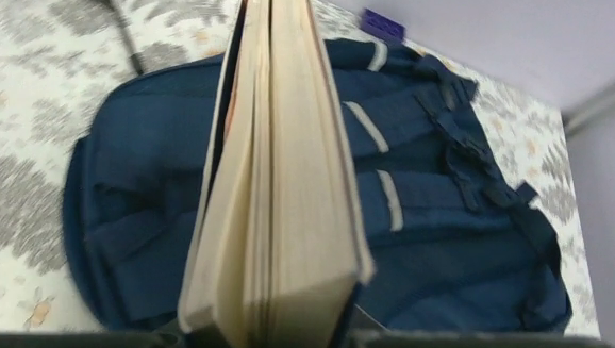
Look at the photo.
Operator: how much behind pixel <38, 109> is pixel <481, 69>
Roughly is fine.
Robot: 30 cm
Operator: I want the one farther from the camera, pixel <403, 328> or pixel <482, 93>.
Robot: pixel <482, 93>
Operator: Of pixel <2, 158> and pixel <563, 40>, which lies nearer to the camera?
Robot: pixel <2, 158>
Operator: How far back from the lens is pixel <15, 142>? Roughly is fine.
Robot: 37 cm
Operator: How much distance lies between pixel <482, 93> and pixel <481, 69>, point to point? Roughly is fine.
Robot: 4 cm
